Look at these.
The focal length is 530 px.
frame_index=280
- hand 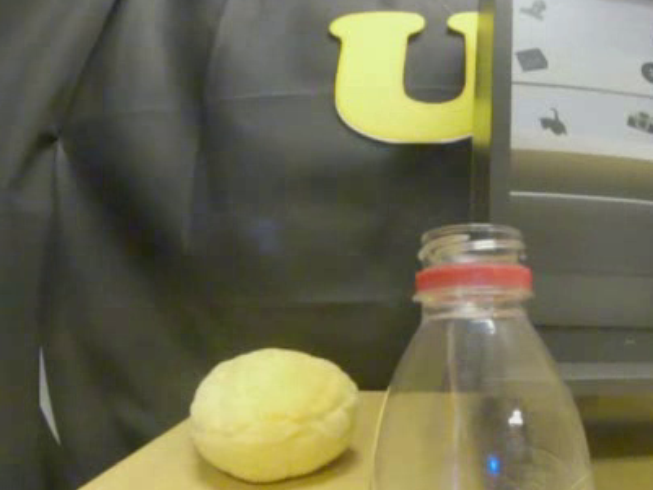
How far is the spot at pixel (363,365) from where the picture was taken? Approximately 759 millimetres.
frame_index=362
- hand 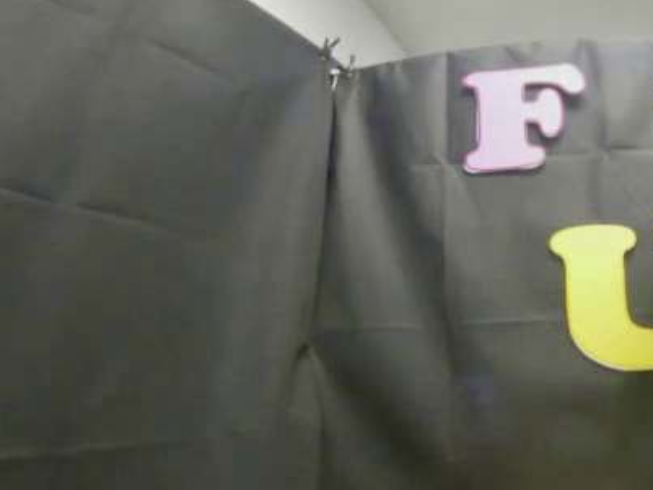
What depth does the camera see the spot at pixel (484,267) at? Close to 944 millimetres.
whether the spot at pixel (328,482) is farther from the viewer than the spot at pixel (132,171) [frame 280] No.
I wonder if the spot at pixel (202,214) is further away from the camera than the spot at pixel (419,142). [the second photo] No.
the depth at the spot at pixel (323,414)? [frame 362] Close to 1007 millimetres.
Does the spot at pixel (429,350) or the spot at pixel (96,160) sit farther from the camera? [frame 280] The more distant is the spot at pixel (96,160).
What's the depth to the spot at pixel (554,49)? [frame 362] Depth: 1095 millimetres.
